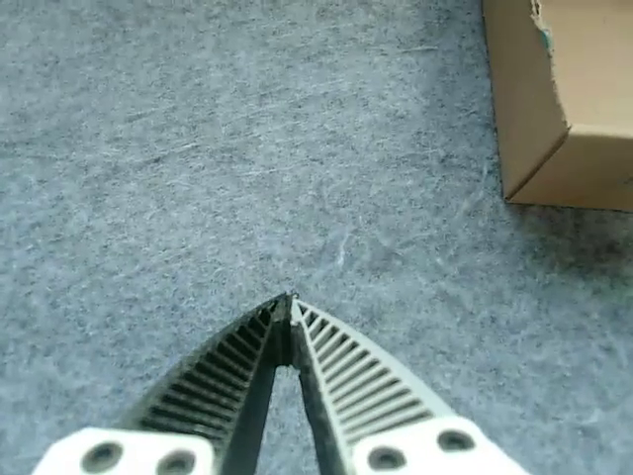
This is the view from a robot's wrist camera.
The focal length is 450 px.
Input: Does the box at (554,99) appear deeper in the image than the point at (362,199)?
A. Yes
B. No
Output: B. No
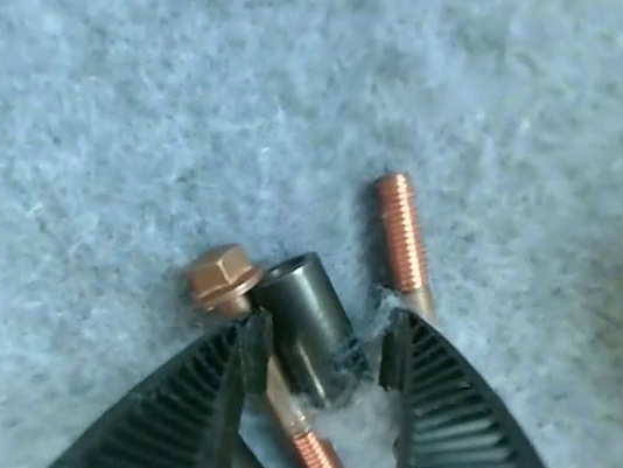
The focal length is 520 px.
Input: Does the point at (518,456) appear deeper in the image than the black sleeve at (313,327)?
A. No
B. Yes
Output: A. No
